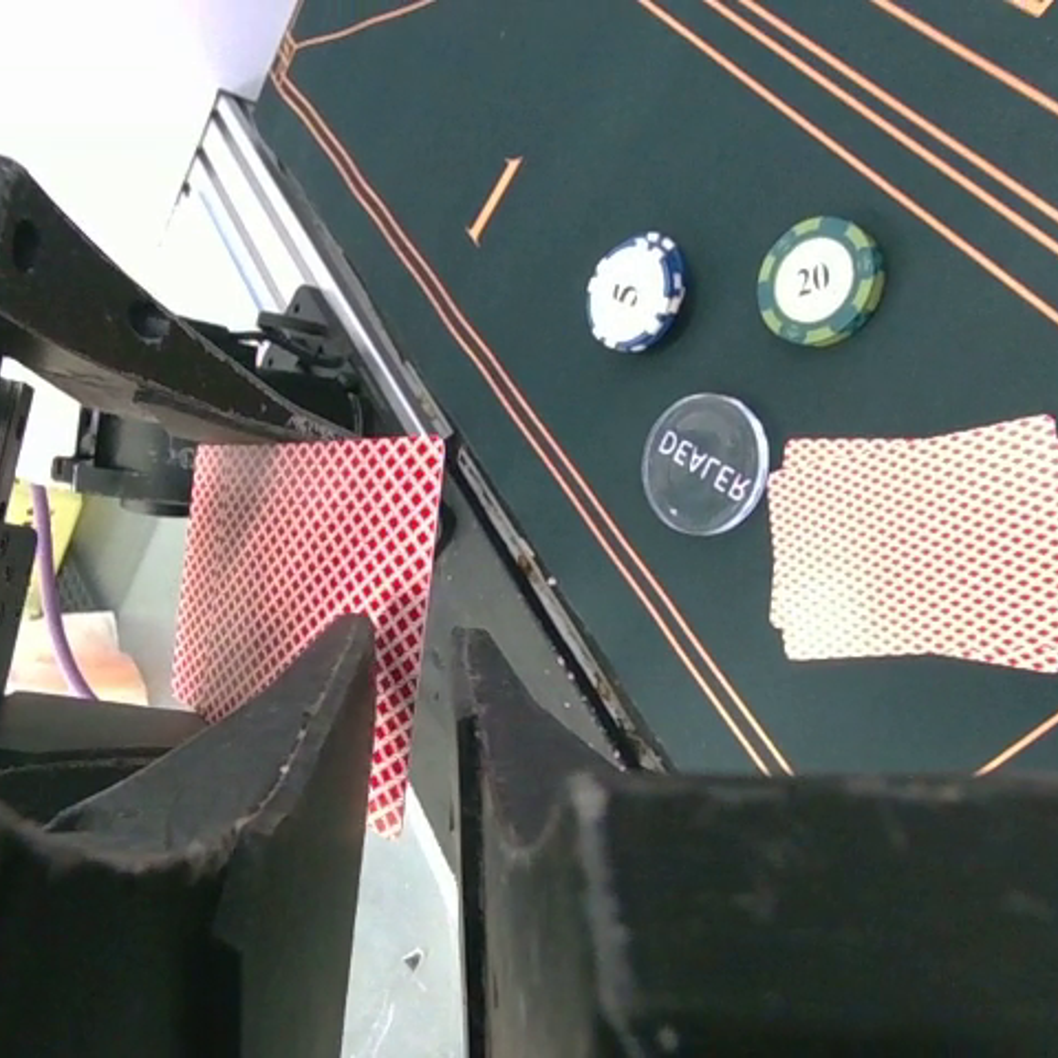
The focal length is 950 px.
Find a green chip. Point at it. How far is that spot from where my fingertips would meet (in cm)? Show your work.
Where the fingertips would meet: pixel (408, 638), depth: about 14.9 cm
Green chip: pixel (823, 265), depth: about 29.9 cm
Ahead = object depth - fingertip depth = 29.9 - 14.9 = 15.0 cm
Right of the fingertips: about 12.6 cm
Down from the fingertips: about -10.0 cm
Straight-line distance = sqrt(ahead^2 + right^2 + down^2) = sqrt(15.0^2 + 12.6^2 + (-10.0)^2) = 22.0 cm
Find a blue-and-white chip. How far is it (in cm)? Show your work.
Location: (633, 287)
Opposite edges: (638, 236), (638, 351)
Size in pixels = 351 - 236 = 115 px
Real size: about 4.3 cm
Depth = focal length * real size / size in pixels = 950 * 4.3 / 115 = 35.5 cm
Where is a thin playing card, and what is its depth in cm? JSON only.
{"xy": [309, 552], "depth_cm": 18.1}
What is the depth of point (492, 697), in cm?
10.5
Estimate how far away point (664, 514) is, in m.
0.351
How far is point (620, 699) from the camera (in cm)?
36.7
